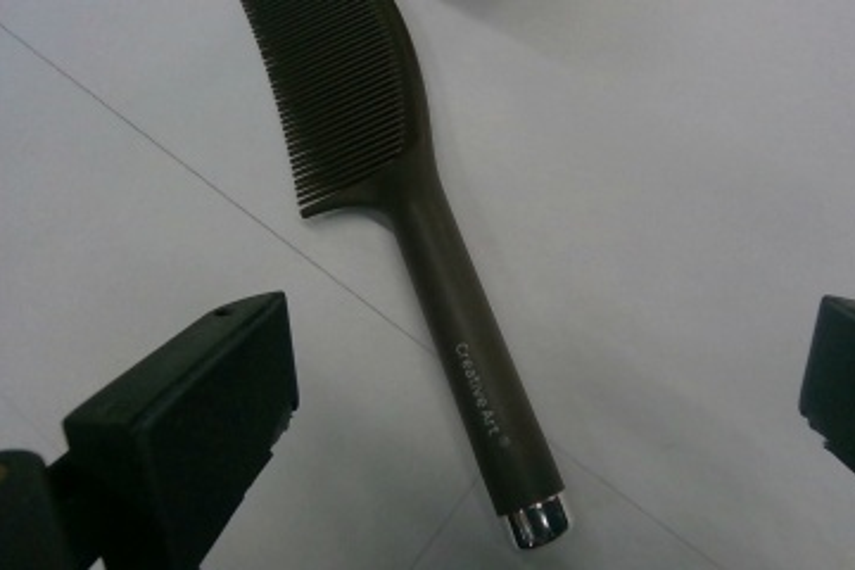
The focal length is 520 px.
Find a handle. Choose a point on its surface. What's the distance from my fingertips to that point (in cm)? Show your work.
Where the fingertips would meet: at (538, 324), depth ≈ 11.2 cm
Handle: at (518, 469), depth ≈ 12.7 cm
Ahead = object depth − fingertip depth = 12.7 − 11.2 = 1.5 cm
Right of the fingertips ≈ -0.4 cm
Down from the fingertips ≈ 3.7 cm
Straight-line distance = √(ahead² + right² + down²) = √(1.5² + (-0.4)² + 3.7²) = 4.0 cm
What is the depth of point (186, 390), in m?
0.064
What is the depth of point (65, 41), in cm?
19.4
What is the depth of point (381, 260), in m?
0.165
